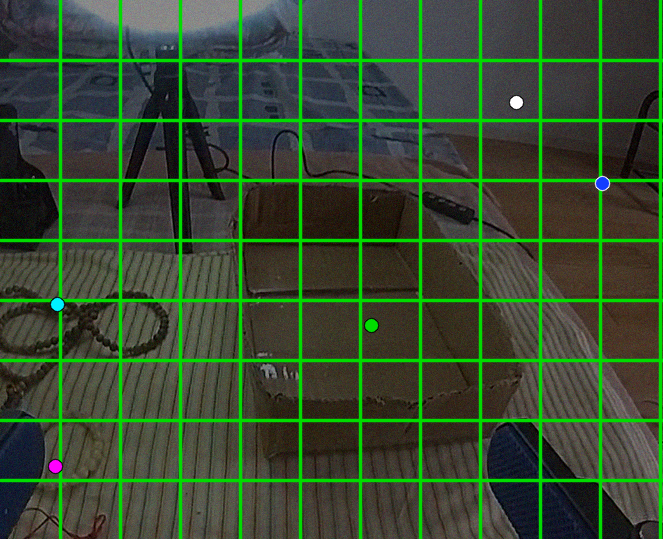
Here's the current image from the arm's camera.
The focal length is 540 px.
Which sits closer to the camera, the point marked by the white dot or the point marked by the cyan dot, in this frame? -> the point marked by the cyan dot
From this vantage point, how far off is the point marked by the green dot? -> approx. 43.6 cm
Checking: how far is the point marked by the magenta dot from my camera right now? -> approx. 28.7 cm
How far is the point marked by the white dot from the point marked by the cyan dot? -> approx. 189.7 cm
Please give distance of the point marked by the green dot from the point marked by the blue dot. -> approx. 166.1 cm
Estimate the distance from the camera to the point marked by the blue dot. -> approx. 175.0 cm
